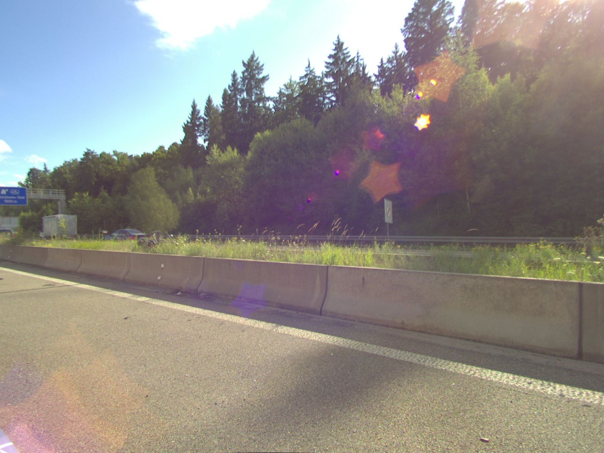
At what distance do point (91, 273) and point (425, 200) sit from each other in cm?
2592

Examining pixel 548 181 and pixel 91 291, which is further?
pixel 548 181

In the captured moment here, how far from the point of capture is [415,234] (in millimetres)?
28034

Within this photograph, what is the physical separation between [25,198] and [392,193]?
62249mm

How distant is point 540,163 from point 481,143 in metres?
3.25

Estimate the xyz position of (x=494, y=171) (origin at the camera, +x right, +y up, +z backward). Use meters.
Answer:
(11.59, 3.25, -23.75)

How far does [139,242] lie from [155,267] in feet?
8.56

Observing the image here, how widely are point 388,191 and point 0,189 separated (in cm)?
6241

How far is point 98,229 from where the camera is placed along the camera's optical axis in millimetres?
59370

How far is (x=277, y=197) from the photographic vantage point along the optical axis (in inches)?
1357

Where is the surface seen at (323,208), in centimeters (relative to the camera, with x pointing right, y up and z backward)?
(179, 150, -3235)

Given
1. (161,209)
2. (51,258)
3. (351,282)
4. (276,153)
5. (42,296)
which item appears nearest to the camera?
(351,282)

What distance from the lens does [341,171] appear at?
31.4m

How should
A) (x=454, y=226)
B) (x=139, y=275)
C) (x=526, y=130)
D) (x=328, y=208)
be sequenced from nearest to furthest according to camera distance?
(x=139, y=275) < (x=526, y=130) < (x=454, y=226) < (x=328, y=208)

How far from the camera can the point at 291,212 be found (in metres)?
32.9

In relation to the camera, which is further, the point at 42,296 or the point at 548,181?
the point at 548,181

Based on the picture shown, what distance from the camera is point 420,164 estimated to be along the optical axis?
88.0ft

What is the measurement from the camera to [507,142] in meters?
23.6

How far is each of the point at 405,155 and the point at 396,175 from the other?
2.21m

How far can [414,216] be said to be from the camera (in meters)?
30.2

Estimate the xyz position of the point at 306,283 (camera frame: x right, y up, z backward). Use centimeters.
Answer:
(8, -101, -693)

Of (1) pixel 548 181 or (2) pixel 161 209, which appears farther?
(1) pixel 548 181

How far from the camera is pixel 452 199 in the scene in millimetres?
28901
